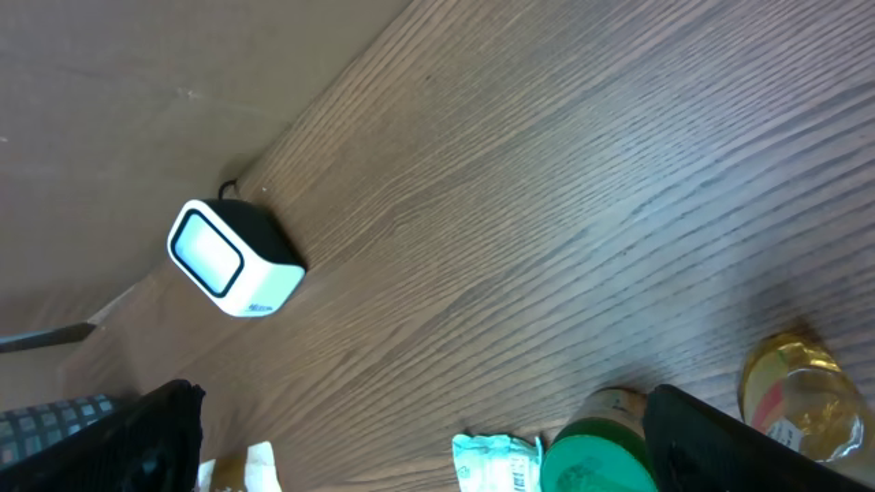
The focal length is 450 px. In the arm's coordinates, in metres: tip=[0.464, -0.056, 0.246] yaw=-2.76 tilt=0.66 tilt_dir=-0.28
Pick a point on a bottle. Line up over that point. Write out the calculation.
Bottle: pixel (800, 401)
Where the gripper would land: (625, 283)
Gap right in the picture: about 0.087 m
Gap up in the picture: about -0.040 m
Picture right, in the arm's axes = (cos(yaw), sin(yaw)) = (cos(-2.76), sin(-2.76)) = (-0.928, -0.372)
Picture up, in the arm's axes = (-sin(yaw), cos(yaw)) = (0.372, -0.928)
Move = gap right * picture right + gap up * picture up = 0.087 * (-0.928, -0.372) + (-0.040) * (0.372, -0.928) = (-0.096, 0.005) m
Goal = tip + move = (0.464, -0.056) + (-0.096, 0.005) = (0.368, -0.051) m
Length of the move = sqrt((-0.096)^2 + 0.005^2) = 0.096 m
Lined up already (within 0.02 m)? 0.096 >= 0.02, so no
